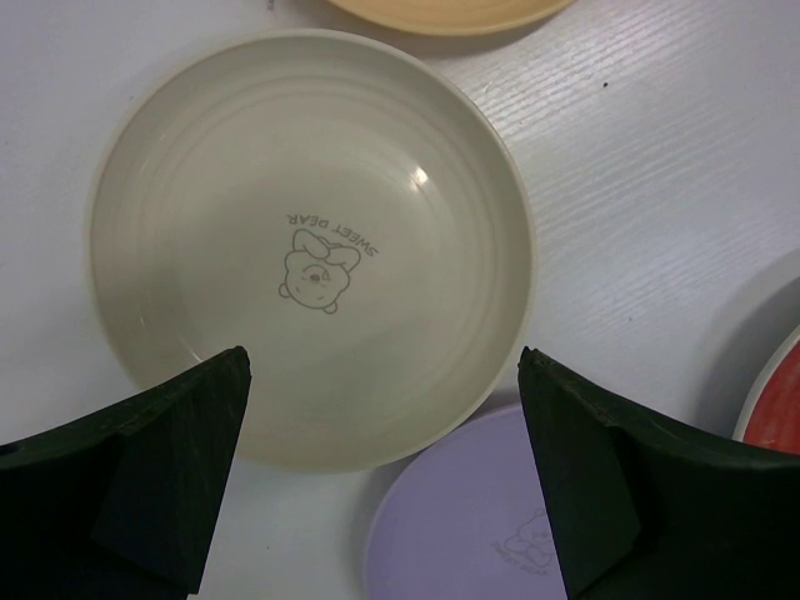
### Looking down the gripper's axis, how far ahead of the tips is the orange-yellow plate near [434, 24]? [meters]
Roughly 0.135 m.

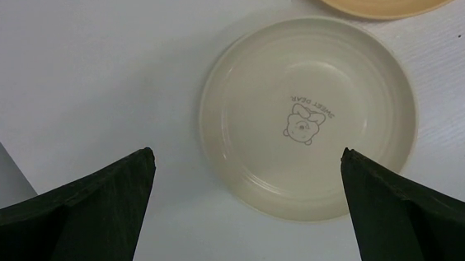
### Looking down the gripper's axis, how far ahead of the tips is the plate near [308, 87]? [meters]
Roughly 0.136 m.

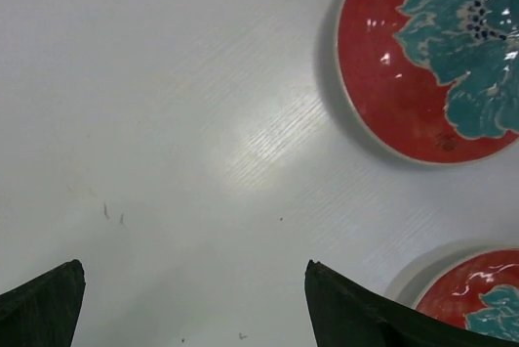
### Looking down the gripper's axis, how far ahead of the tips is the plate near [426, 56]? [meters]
Roughly 0.264 m.

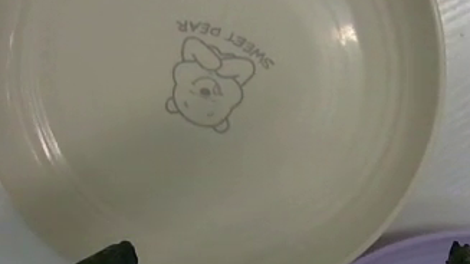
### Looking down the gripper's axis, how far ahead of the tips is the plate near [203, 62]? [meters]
Roughly 0.121 m.

